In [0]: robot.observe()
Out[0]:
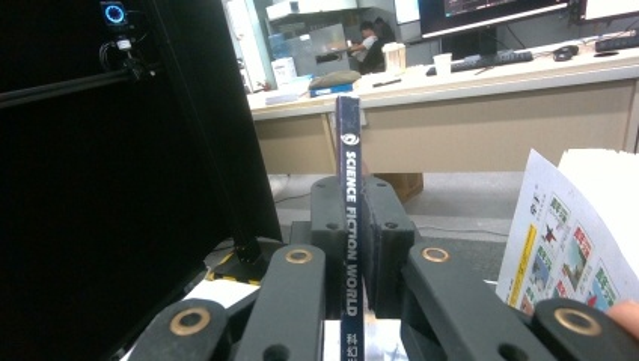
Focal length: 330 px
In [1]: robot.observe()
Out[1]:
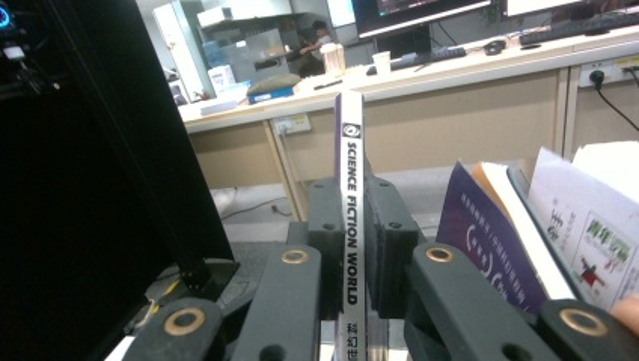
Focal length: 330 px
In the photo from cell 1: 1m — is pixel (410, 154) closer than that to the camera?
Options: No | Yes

No

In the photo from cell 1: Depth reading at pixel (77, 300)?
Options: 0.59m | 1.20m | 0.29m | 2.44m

1.20m

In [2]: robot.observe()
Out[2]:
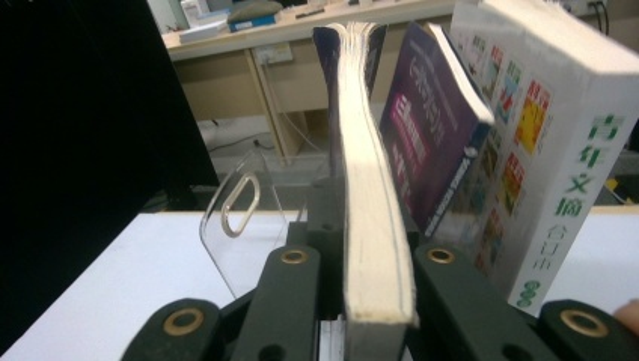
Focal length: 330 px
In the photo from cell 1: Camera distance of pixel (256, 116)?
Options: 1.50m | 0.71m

1.50m

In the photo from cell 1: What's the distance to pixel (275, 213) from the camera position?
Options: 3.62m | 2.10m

2.10m

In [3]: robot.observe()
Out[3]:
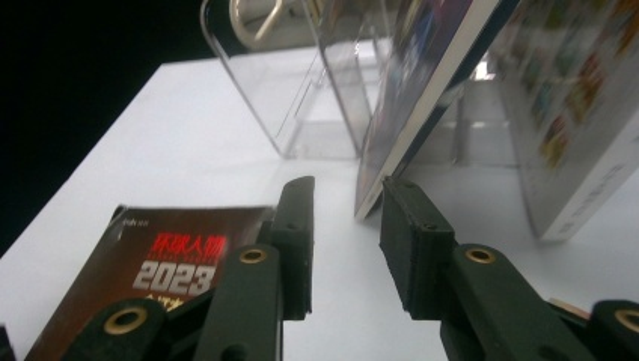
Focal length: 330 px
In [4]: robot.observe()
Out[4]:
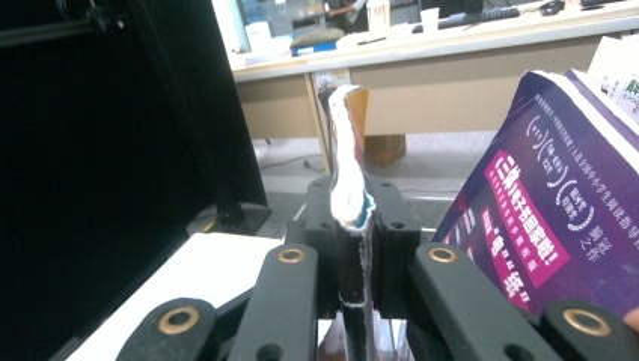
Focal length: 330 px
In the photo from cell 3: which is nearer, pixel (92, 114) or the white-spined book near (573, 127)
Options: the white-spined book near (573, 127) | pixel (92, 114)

the white-spined book near (573, 127)

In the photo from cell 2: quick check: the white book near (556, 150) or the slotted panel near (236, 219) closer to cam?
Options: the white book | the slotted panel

the white book

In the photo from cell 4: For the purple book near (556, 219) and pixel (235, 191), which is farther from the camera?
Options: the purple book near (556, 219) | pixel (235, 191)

pixel (235, 191)

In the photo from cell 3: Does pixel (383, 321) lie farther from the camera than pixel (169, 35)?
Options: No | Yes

No

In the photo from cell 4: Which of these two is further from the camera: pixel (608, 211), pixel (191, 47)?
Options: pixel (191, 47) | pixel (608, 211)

pixel (191, 47)

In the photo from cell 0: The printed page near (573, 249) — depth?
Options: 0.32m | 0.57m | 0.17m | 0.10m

0.17m

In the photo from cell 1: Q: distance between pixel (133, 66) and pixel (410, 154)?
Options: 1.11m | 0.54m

1.11m

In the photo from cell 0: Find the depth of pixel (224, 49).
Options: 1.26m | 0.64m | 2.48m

1.26m

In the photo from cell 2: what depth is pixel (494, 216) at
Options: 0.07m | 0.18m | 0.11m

0.18m

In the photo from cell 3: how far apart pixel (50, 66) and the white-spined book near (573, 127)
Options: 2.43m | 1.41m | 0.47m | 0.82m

1.41m

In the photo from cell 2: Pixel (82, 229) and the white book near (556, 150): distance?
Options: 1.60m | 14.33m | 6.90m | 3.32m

1.60m

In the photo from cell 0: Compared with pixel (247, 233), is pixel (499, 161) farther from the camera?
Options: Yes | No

No

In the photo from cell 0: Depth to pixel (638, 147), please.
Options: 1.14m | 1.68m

1.14m

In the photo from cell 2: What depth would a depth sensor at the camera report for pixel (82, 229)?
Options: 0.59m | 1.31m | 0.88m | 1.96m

1.31m

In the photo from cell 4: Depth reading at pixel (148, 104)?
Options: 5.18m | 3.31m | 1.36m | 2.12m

1.36m

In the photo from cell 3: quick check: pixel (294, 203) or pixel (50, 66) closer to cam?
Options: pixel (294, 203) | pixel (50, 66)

pixel (294, 203)

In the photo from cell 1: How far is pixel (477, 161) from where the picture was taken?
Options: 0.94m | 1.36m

1.36m

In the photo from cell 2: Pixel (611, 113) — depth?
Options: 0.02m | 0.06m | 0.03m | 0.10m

0.10m

